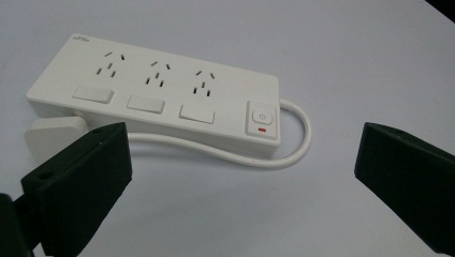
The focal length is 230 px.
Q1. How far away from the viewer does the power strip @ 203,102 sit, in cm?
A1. The estimated depth of the power strip @ 203,102 from the camera is 21.2 cm.

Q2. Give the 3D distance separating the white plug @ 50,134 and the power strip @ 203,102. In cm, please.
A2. The real-world distance between the white plug @ 50,134 and the power strip @ 203,102 is approximately 11.7 cm.

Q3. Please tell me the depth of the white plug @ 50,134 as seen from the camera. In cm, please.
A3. In camera coordinates, the white plug @ 50,134 has a depth of 16.2 cm.

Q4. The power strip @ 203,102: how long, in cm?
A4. The estimate for the length of the power strip @ 203,102 is 20.9 cm.

